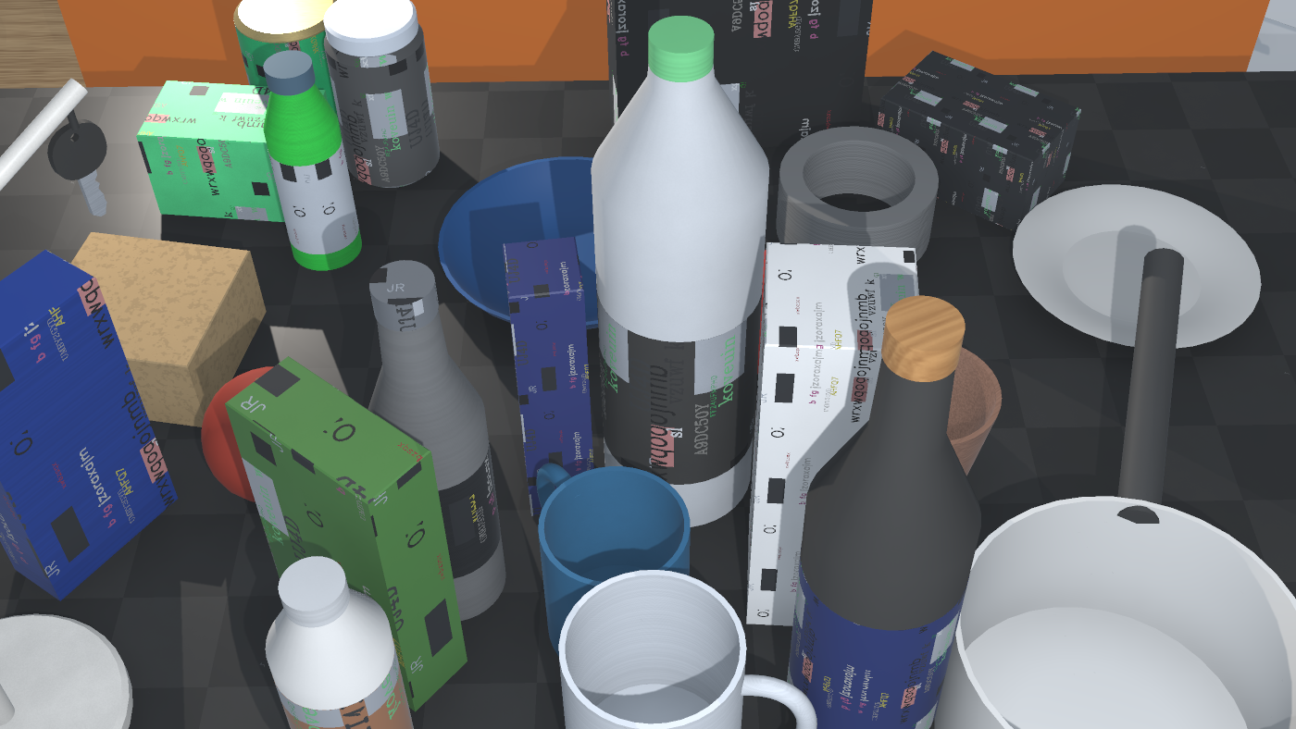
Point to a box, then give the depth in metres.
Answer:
(176, 316), 0.938 metres

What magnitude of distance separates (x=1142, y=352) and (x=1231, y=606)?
144 mm

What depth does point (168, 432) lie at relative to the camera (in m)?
0.947

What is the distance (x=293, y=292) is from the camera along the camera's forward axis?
3.389 feet

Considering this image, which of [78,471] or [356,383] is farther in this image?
[356,383]

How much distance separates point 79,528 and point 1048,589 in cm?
53.5

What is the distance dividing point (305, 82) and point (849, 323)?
1.404 feet

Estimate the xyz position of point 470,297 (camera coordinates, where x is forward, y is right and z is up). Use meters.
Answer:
(0.978, -0.113, 0.043)

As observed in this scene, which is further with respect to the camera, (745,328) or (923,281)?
(923,281)

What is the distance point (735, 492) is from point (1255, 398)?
0.341 meters

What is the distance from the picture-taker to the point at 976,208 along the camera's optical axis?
107.6 centimetres

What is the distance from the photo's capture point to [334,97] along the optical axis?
3.504 ft

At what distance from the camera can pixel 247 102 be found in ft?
3.487

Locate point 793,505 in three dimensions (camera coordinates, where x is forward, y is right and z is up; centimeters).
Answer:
(76.7, 7.3, -7.1)

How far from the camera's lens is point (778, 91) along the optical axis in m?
1.098

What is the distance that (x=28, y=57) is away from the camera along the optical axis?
8.074 ft

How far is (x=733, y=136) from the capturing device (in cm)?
72.4

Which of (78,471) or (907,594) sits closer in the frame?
(907,594)
